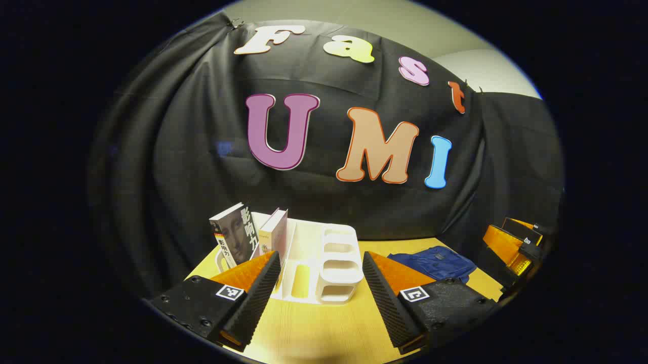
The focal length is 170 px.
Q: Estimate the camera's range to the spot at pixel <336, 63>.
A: 43.3 centimetres.
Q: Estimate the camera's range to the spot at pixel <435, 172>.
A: 65.2 centimetres.
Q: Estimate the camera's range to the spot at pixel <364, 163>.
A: 57.1 centimetres.
